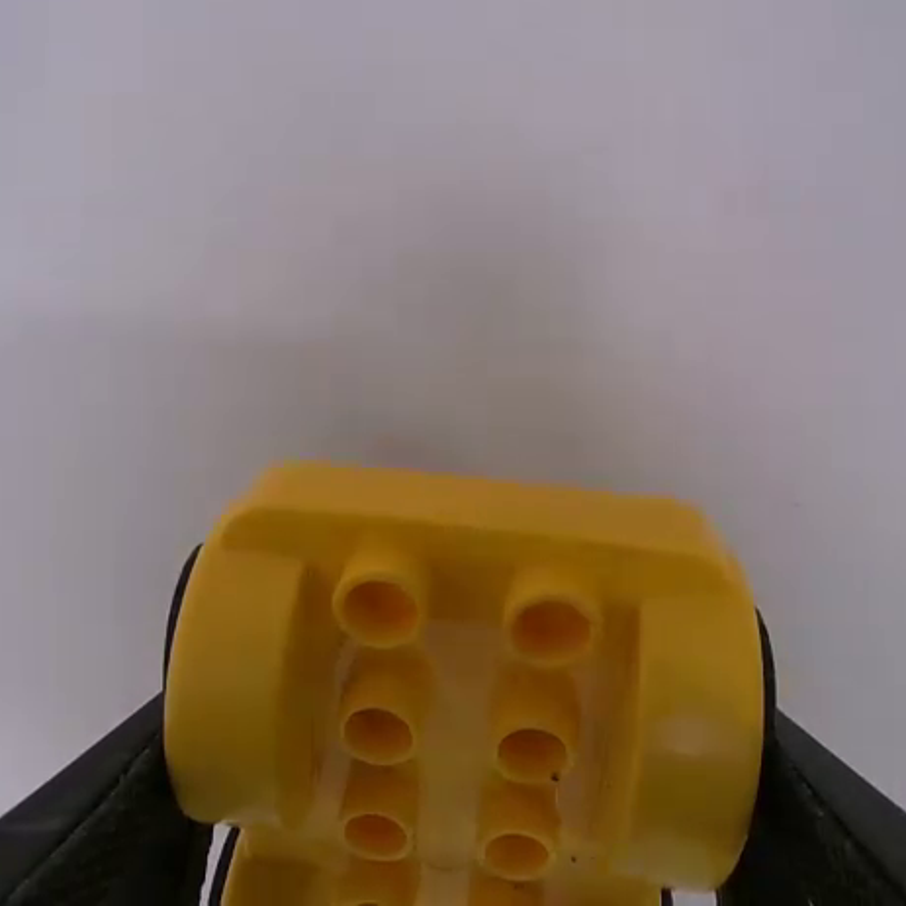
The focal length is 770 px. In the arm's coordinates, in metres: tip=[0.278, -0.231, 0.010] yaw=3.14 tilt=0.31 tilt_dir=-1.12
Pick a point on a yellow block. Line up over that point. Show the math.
Yellow block: pixel (462, 654)
Spot straight below the gripper: (445, 721)
Error right in the picture ≈ 0.005 m
Error up in the picture ≈ 0.017 m
Picture right, in the arm's axes = (cos(yaw), sin(yaw)) = (cos(3.14), sin(3.14)) = (-1.000, 0.002)
Picture up, in the arm's axes = (-sin(yaw), cos(yaw)) = (-0.002, -1.000)
Move = error right × picture right + error up × picture up = 0.005 × (-1.000, 0.002) + 0.017 × (-0.002, -1.000) = (-0.005, -0.017) m
Goal = tip + move = (0.278, -0.231) + (-0.005, -0.017) = (0.273, -0.248) m
Distance to move = √((-0.005)² + (-0.017)²) = 0.018 m
Lined up before the move (within 0.02 m)? 0.018 < 0.02, so yes
